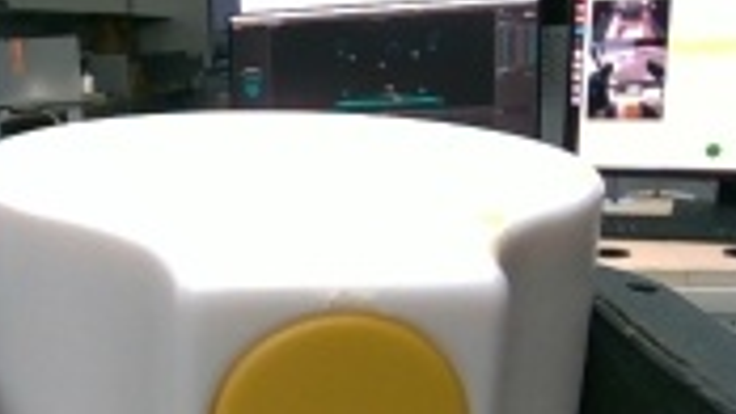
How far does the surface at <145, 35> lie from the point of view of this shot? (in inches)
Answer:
The depth is 266.5in.
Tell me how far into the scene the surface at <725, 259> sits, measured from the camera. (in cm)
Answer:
Roughly 139.0cm from the viewpoint.
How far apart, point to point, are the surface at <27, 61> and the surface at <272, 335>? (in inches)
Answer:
It comes to 198.3in.
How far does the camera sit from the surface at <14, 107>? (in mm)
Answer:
The surface at <14, 107> sits about 4700mm away.
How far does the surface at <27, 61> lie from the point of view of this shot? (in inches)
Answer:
Looks like 185.0in.
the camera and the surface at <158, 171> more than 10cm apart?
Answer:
No
